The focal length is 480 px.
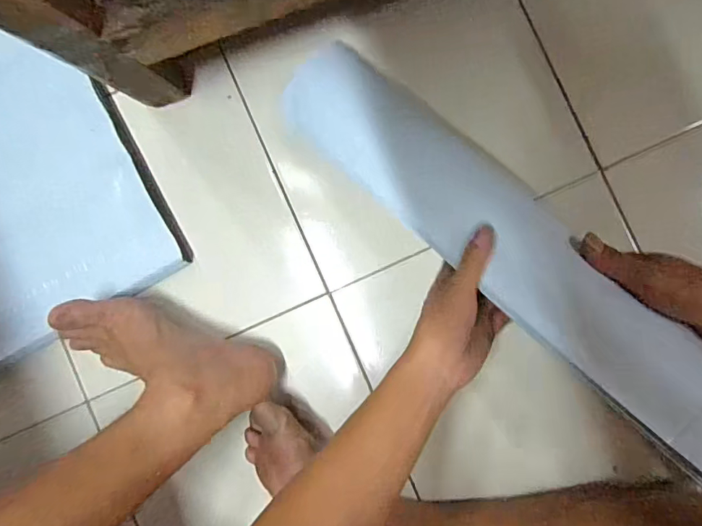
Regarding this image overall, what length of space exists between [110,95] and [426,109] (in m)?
0.34

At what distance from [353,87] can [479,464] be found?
395 millimetres

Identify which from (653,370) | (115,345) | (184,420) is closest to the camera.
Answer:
(653,370)

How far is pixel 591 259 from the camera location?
37.1 centimetres

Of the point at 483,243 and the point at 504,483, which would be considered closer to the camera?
the point at 483,243

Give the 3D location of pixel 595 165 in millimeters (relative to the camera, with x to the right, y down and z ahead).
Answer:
(241, -97, 457)

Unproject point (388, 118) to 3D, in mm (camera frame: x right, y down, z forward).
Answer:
(38, -143, 474)

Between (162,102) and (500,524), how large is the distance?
1.807 feet

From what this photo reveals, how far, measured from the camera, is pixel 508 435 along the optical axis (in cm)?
46.8

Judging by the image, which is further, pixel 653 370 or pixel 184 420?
pixel 184 420

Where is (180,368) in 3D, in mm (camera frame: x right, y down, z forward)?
(-158, 99, 462)

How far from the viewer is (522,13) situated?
0.46 meters

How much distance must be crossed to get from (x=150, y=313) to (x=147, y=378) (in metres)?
0.07

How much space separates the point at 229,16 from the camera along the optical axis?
1.423ft

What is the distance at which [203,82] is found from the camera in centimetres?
53.5

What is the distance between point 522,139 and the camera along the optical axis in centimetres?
47.6

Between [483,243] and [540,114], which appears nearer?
[483,243]

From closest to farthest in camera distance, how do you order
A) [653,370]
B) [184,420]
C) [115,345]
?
[653,370], [184,420], [115,345]

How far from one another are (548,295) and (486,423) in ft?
0.57

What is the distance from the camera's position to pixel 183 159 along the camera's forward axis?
1.756 ft

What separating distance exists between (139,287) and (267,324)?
0.465ft

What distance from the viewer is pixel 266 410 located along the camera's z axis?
477 mm

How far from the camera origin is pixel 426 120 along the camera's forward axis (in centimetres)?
47.7
